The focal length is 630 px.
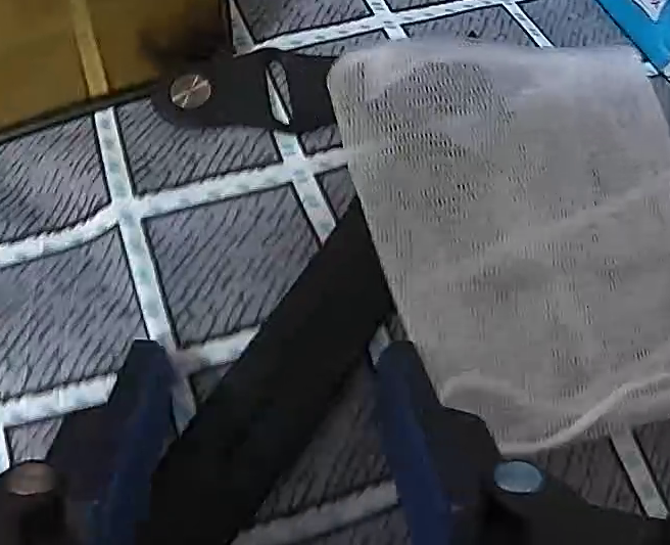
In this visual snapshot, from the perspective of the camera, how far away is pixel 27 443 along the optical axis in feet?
0.368

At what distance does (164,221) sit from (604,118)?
0.120 meters

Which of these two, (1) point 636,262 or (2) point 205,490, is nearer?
(2) point 205,490

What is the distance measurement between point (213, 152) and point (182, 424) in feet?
0.217

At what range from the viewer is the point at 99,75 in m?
0.146

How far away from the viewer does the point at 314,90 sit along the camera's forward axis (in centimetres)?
15.9

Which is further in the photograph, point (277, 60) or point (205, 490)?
point (277, 60)

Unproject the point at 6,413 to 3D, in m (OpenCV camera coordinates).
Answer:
(-0.066, 0.031, 0.115)

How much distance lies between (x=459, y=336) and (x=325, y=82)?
0.075 metres

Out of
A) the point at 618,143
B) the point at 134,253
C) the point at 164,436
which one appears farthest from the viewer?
the point at 618,143

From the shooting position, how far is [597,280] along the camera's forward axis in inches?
5.48

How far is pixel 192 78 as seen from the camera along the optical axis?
15.3cm

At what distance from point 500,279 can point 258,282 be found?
0.176 ft

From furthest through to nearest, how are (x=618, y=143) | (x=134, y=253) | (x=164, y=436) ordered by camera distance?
1. (x=618, y=143)
2. (x=134, y=253)
3. (x=164, y=436)

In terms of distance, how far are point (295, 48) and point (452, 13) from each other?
52 mm

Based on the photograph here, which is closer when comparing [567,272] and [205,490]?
[205,490]

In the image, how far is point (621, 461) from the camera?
0.123 metres

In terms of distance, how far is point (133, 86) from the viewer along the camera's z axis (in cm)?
15.4

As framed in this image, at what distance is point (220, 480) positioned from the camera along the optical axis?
0.113 metres

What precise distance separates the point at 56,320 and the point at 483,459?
9.1 cm

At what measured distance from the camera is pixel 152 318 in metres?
0.128

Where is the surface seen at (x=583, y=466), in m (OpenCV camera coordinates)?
(0.053, 0.042, 0.122)

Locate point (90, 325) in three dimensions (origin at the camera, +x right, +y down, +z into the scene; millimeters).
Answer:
(-51, 12, 125)
